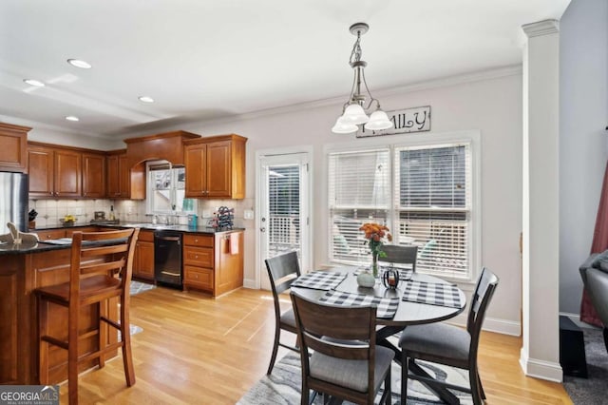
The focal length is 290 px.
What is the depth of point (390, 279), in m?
2.018
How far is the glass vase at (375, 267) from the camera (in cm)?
218.9
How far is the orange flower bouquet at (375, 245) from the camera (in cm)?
208.0
